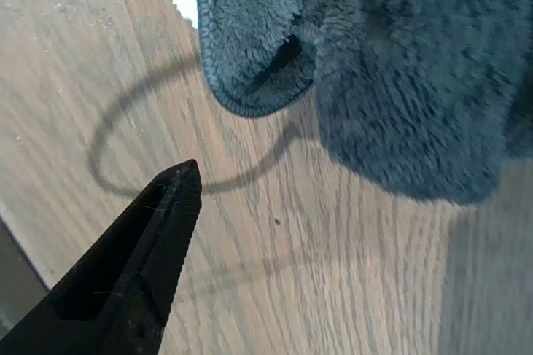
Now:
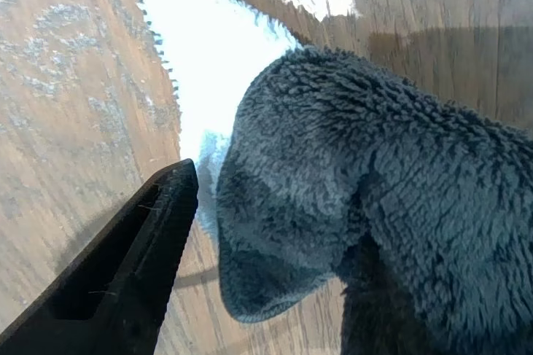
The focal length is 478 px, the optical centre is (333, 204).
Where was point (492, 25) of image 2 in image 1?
out of view
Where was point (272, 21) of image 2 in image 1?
out of view
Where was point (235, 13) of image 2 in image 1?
out of view
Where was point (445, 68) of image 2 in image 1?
out of view
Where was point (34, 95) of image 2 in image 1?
out of view
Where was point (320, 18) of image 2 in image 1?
out of view
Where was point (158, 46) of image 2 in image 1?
out of view
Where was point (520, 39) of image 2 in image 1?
out of view
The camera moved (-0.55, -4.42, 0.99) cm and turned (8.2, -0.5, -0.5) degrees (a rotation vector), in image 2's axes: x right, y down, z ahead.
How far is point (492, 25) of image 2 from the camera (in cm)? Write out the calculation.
In image 1: out of view, so can't triangulate
Estimated depth ≈ 12.9 cm
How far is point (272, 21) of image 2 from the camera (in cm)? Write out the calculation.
In image 1: out of view, so can't triangulate
Estimated depth ≈ 13.0 cm
